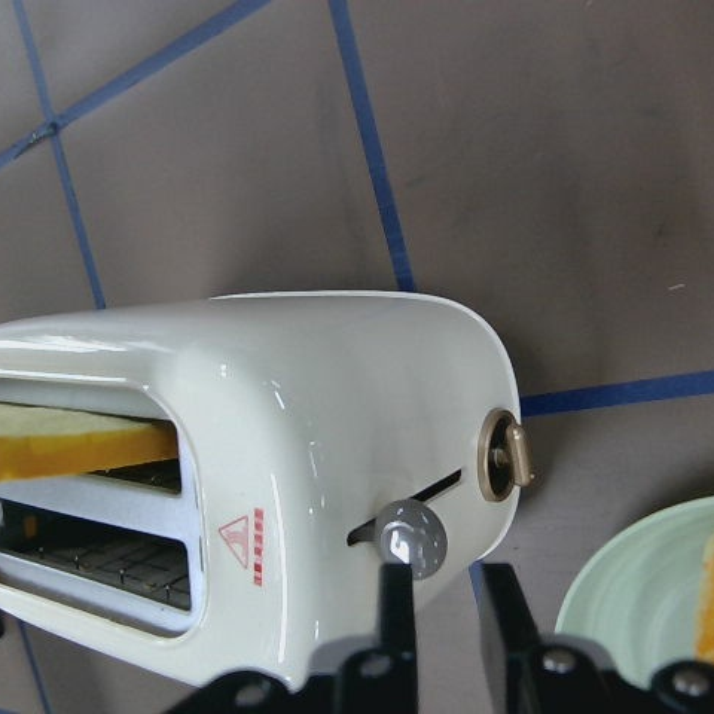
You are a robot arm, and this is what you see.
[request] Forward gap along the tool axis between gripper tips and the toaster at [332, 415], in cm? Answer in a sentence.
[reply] Moving straight along its axis, the tool tip reaches the level of the toaster at [332, 415] after 5.1 centimeters.
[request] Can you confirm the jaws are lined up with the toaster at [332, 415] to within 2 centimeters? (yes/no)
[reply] no
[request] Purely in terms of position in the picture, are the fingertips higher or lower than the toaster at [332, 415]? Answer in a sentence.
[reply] The fingertips are lower in the picture.
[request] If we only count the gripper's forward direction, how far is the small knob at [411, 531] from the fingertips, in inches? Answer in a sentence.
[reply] In the pointing direction, the distance still to close between the jaws and the small knob at [411, 531] is 1.7 inches.
